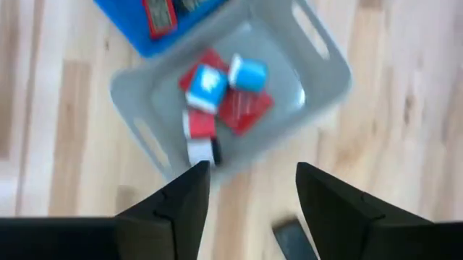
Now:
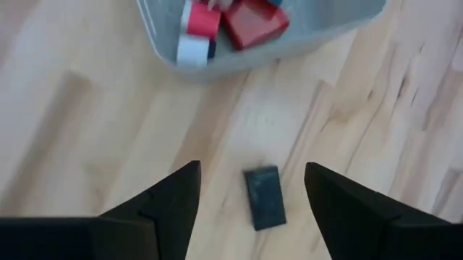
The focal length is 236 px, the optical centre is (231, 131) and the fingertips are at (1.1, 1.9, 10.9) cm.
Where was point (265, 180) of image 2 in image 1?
[291, 233]
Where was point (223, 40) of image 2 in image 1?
[222, 128]
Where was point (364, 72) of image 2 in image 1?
[363, 108]
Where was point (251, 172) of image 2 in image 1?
[278, 228]
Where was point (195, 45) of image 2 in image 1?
[201, 148]
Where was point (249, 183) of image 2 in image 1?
[279, 239]
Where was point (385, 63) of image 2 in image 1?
[383, 92]
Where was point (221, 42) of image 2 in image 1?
[222, 128]
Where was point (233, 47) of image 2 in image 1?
[233, 132]
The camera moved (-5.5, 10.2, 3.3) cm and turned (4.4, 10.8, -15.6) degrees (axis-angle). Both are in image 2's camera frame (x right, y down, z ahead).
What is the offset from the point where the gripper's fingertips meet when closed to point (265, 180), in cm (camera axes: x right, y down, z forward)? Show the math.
Match in image 1: (291, 233)
Lens distortion: small
Corrected for the turn = (291, 233) rotated by (-4.4, -10.8, 15.6) degrees = (215, 260)
Shift in y = 260 − 180 = 80 px
Pixels from centre = 260 − 131 = 129 px
Depth = (focal length × move down − pixels from centre × move ahead) ÷ shift = (236 × 10.2 − 129 × 3.3) ÷ 80 = (2407.2 − 425.7) ÷ 80 = 1981.5 ÷ 80 = 24.8 cm
Right of the camera = (x − centre x) × depth ÷ focal length = (265 − 231) × 24.8 ÷ 236 = 3.6 cm
Down from the camera = (y − centre y) × depth ÷ focal length = (180 − 131) × 24.8 ÷ 236 = 5.1 cm
Offset = (right, down, depth) − fingertips = (3.6, 5.1, 24.8) − (1.1, 1.9, 10.9) = (2.5, 3.2, 13.9) cm
Is that point where the fingertips would close? no
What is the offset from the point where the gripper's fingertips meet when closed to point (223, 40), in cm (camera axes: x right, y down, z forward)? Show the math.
Match in image 1: (222, 128)
Lens distortion: small
Corrected for the turn = (222, 128) rotated by (-4.4, -10.8, 15.6) degrees = (176, 138)
Shift in y = 138 − 40 = 98 px
Pixels from centre = 138 − 131 = 7 px
Depth = (focal length × move down − pixels from centre × move ahead) ÷ shift = (236 × 10.2 − 7 × 3.3) ÷ 98 = (2407.2 − 23.1) ÷ 98 = 2384.1 ÷ 98 = 24.3 cm
Right of the camera = (x − centre x) × depth ÷ focal length = (223 − 231) × 24.3 ÷ 236 = -0.8 cm
Down from the camera = (y − centre y) × depth ÷ focal length = (40 − 131) × 24.3 ÷ 236 = -9.4 cm
Offset = (right, down, depth) − fingertips = (-0.8, -9.4, 24.3) − (1.1, 1.9, 10.9) = (-1.9, -11.3, 13.4) cm
Is that point where the fingertips would close? no
